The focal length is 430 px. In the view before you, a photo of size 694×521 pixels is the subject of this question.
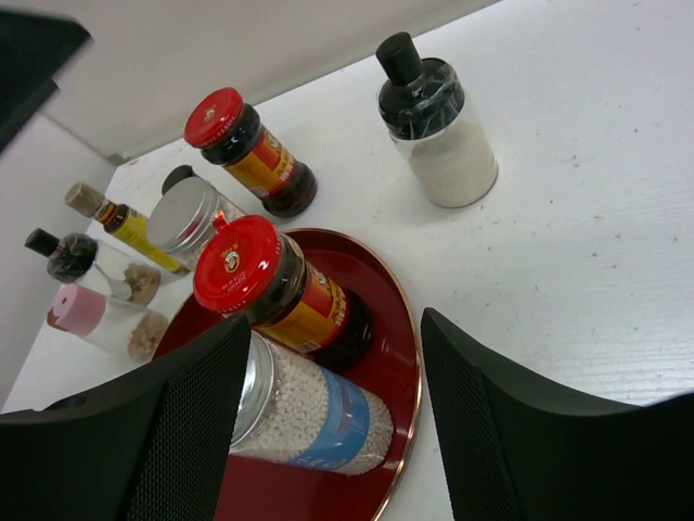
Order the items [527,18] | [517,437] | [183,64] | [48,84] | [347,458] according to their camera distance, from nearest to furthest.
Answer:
[517,437]
[48,84]
[347,458]
[527,18]
[183,64]

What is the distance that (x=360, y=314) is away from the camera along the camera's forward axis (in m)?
0.331

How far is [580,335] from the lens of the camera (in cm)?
27.0

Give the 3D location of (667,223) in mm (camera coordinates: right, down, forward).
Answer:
(207, -27, 274)

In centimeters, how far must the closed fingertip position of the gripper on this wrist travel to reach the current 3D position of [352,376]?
20.0

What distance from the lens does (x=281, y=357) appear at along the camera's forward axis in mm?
214

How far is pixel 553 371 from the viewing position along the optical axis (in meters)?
0.269

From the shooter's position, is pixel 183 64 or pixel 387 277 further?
pixel 183 64

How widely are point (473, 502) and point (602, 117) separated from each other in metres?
0.342

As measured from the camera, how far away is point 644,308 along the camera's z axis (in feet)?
0.848

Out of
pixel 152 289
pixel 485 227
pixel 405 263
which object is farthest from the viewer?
pixel 152 289

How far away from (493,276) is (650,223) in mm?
106

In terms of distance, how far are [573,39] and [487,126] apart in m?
0.111

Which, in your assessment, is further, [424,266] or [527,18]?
[527,18]

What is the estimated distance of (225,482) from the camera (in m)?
0.353

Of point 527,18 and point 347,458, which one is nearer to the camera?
point 347,458

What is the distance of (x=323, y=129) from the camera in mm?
518

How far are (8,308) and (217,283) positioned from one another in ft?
2.136

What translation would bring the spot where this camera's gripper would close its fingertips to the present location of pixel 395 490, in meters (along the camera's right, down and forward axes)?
(0.034, 0.120, 0.113)

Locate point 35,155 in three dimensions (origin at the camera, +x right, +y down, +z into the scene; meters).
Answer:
(-0.565, -0.195, 0.759)

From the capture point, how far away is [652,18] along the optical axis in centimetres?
35.2

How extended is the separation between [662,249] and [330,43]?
48.4 cm

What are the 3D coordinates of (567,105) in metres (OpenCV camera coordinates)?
(0.184, -0.133, 0.354)

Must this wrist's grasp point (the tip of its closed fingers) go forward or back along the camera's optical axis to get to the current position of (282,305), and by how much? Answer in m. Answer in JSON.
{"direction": "forward", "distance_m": 0.113}

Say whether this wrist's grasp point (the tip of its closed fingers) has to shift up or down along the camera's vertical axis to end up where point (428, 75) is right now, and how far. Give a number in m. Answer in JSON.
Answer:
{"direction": "up", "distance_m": 0.144}

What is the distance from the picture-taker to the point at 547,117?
1.181 ft

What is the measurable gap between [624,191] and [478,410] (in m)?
0.284
